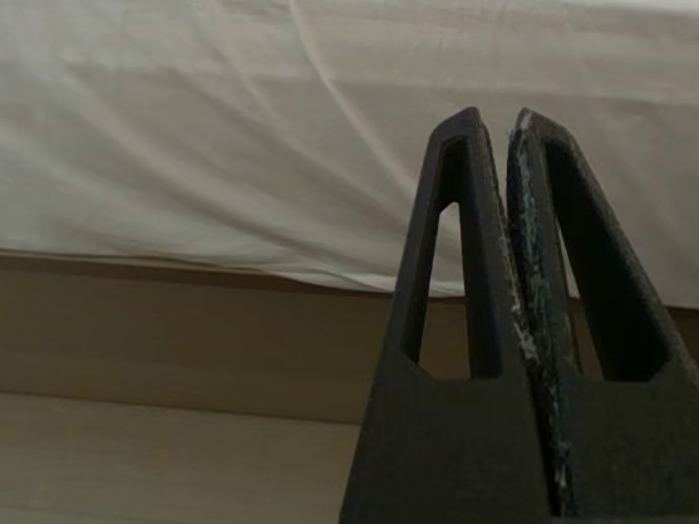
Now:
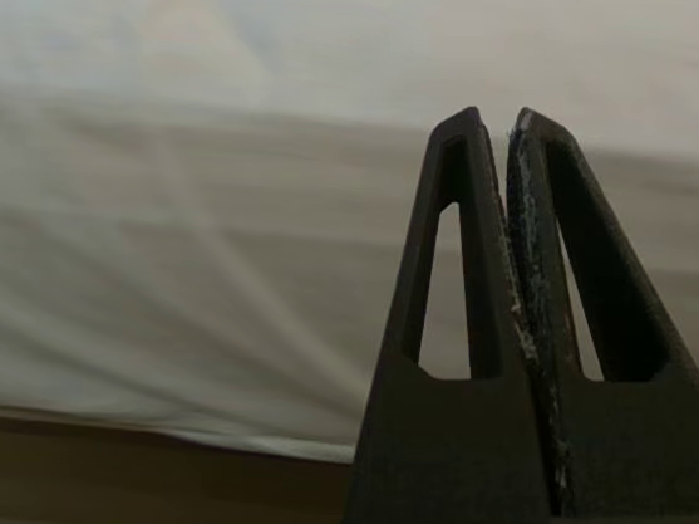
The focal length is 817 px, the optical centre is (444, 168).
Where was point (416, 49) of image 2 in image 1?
out of view
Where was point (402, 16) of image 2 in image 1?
out of view
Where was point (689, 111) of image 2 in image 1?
out of view
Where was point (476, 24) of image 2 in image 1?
out of view
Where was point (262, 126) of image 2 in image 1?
out of view
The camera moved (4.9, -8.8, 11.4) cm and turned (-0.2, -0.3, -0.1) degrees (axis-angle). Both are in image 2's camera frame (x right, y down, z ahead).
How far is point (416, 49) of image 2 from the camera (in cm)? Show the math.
Same point in image 1: out of view, so can't triangulate
Depth ≈ 40.1 cm
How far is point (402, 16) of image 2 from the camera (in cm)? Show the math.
Same point in image 1: out of view, so can't triangulate
Depth ≈ 41.7 cm
